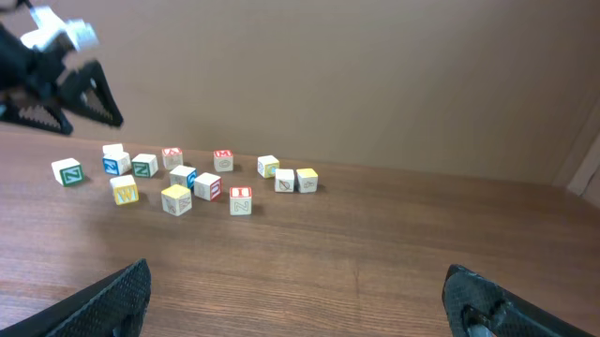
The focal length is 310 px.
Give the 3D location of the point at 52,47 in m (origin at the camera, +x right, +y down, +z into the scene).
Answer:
(-0.255, -0.125, 0.313)

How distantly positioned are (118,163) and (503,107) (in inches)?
27.90

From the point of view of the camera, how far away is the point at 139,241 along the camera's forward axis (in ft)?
1.227

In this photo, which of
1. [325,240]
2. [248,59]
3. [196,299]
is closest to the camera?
[196,299]

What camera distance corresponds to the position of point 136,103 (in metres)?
0.612

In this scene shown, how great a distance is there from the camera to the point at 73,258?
0.337 m

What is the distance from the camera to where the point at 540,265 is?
401mm

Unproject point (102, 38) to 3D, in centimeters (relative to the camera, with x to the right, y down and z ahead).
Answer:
(-36.3, -24.1, 56.2)

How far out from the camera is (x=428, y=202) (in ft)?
1.723

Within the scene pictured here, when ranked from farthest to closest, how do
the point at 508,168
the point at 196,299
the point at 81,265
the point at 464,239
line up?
the point at 508,168, the point at 464,239, the point at 81,265, the point at 196,299

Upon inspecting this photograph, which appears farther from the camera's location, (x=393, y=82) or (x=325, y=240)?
(x=393, y=82)

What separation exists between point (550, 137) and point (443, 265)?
42.2 cm

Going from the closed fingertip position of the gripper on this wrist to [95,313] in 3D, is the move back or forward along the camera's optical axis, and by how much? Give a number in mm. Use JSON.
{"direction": "back", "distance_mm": 25}

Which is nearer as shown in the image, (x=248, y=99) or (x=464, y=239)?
(x=464, y=239)

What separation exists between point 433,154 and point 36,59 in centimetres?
63.9

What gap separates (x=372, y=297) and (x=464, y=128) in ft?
1.403

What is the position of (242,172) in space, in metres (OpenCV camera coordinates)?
(-0.102, 0.009, 0.568)

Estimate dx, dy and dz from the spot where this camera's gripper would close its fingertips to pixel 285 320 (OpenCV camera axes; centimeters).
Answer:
(-1.1, 11.3, 19.8)

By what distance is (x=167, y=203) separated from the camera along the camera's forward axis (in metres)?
0.429

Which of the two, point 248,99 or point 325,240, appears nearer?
point 325,240

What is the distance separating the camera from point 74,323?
0.064 m

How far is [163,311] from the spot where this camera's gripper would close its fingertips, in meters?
0.254

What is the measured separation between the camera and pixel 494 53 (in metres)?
0.538

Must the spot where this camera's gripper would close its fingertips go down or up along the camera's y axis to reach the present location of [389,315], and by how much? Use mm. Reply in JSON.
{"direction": "down", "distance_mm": 116}

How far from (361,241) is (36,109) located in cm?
43.7

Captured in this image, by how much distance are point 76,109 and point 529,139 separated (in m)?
0.749

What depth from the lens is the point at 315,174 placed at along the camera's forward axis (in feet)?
1.702
